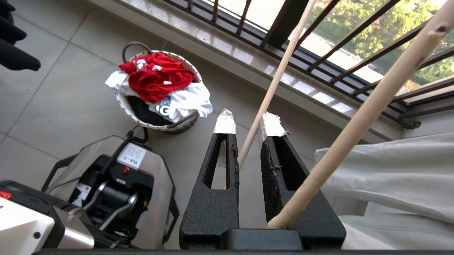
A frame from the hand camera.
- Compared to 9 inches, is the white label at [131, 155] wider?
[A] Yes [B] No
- B
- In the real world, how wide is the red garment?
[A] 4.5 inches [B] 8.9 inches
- B
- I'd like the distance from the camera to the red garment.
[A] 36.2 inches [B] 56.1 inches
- A
